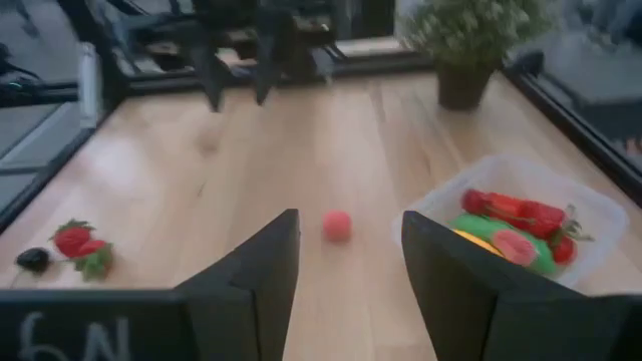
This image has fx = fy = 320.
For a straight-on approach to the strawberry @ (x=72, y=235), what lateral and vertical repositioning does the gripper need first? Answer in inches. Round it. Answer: left by 11 inches, down by 5 inches
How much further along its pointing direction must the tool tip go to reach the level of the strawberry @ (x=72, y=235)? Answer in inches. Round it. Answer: 8 inches
